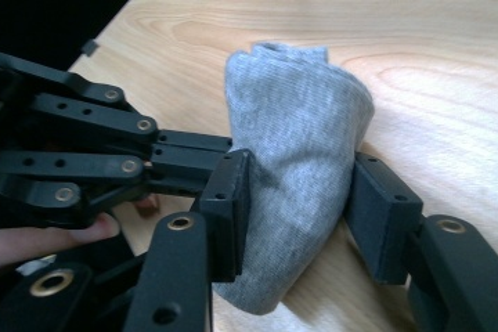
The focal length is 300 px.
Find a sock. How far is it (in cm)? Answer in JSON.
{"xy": [291, 118], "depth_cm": 8.5}
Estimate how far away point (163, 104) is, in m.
0.22
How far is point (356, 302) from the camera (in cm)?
9.4
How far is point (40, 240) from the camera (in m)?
0.12
